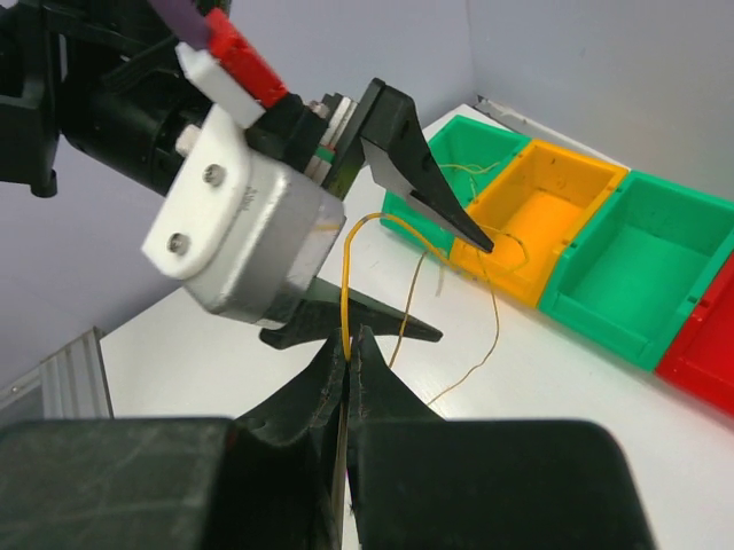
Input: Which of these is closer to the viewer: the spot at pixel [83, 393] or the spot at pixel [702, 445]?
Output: Between the spot at pixel [83, 393] and the spot at pixel [702, 445], the one more in the foreground is the spot at pixel [702, 445].
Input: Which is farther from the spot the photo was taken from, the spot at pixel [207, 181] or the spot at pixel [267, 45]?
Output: Depth comparison of the spot at pixel [207, 181] and the spot at pixel [267, 45]: the farther is the spot at pixel [267, 45].
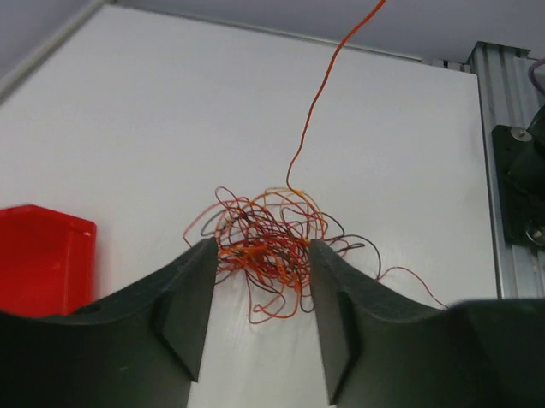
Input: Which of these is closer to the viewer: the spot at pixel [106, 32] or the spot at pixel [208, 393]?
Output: Between the spot at pixel [106, 32] and the spot at pixel [208, 393], the one more in the foreground is the spot at pixel [208, 393].
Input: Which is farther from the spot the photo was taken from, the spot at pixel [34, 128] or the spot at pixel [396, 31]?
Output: Depth comparison of the spot at pixel [34, 128] and the spot at pixel [396, 31]: the farther is the spot at pixel [396, 31].
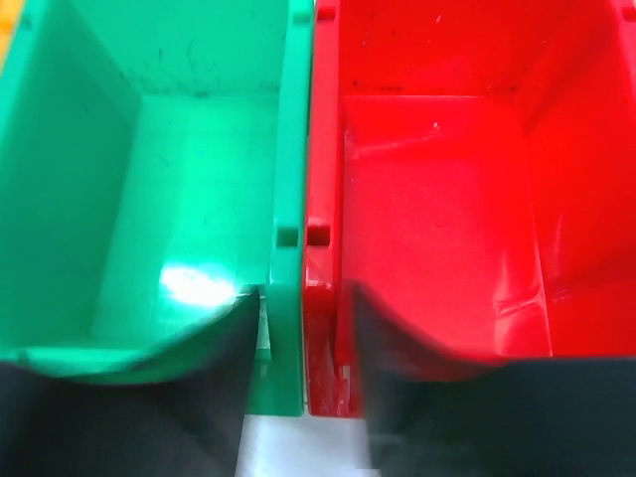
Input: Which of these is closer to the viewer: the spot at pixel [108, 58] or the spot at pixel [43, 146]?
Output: Between the spot at pixel [108, 58] and the spot at pixel [43, 146], the one more in the foreground is the spot at pixel [43, 146].
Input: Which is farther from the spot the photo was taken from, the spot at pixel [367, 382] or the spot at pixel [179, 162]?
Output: Depth comparison of the spot at pixel [367, 382] and the spot at pixel [179, 162]: the farther is the spot at pixel [179, 162].
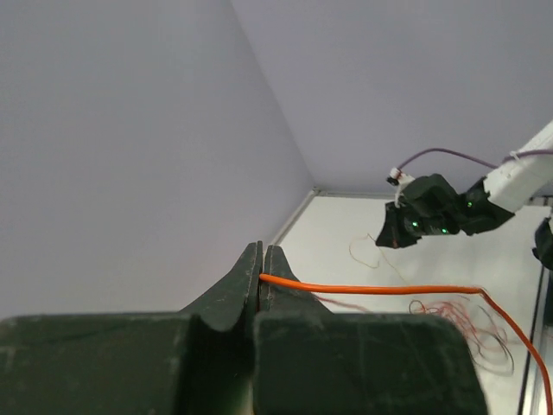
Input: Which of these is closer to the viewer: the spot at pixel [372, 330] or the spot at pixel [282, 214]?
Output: Between the spot at pixel [372, 330] and the spot at pixel [282, 214], the one more in the foreground is the spot at pixel [372, 330].
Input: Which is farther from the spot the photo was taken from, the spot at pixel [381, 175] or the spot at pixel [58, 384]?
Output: Depth comparison of the spot at pixel [381, 175] and the spot at pixel [58, 384]: the farther is the spot at pixel [381, 175].
